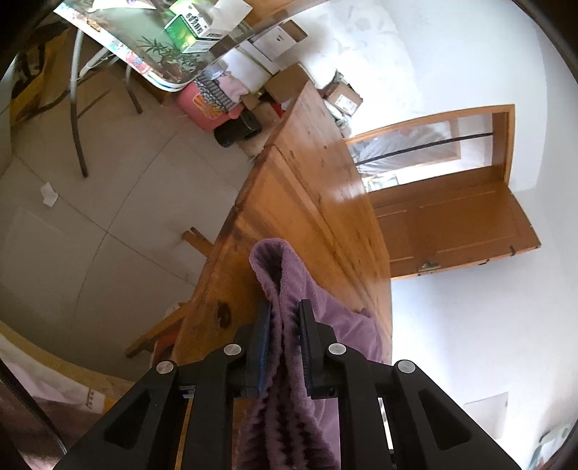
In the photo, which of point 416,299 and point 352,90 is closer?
point 352,90

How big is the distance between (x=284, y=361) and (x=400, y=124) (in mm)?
1640

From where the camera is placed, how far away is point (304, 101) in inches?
12.81

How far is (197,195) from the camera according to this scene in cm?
92.4

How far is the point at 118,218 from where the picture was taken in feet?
1.953

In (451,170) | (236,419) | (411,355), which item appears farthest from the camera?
(451,170)

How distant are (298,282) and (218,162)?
111.3 cm

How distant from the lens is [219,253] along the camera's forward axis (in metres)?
0.127

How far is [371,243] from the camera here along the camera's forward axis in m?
0.553

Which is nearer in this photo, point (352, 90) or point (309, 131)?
point (309, 131)

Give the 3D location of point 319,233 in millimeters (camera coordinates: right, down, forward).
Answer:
(36, -17, 255)

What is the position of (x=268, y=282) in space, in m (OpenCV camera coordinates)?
(-0.011, 0.019, 0.124)

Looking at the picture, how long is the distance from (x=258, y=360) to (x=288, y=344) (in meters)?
0.031

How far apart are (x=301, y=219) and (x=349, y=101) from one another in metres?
1.230

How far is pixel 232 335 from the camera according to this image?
12.0 cm

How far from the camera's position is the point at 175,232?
0.796 metres

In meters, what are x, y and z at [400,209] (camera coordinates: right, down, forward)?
(1.012, -0.351, 1.806)

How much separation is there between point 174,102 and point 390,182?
6.632 ft

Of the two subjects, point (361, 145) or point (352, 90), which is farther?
point (361, 145)

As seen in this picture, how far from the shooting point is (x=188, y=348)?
0.094m

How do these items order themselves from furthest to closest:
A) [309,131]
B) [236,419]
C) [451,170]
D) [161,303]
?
[451,170] → [161,303] → [309,131] → [236,419]

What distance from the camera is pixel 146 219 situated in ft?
2.266

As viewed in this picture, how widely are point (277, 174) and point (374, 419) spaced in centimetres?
19.6
